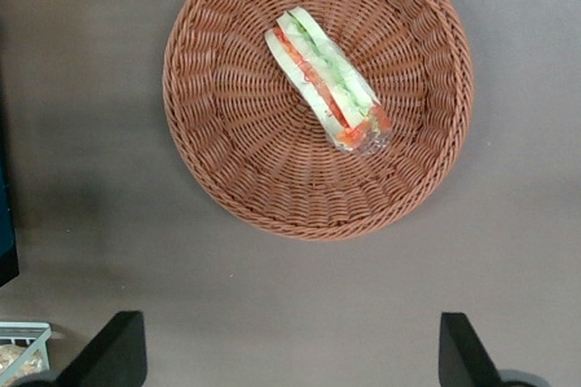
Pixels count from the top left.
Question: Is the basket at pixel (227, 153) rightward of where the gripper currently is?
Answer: no

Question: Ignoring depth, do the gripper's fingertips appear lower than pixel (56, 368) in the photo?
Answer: No.

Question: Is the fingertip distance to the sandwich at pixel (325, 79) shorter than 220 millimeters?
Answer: no

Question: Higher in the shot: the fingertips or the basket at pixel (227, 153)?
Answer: The basket at pixel (227, 153).

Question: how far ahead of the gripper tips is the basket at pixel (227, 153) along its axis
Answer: Approximately 36.8 centimeters.

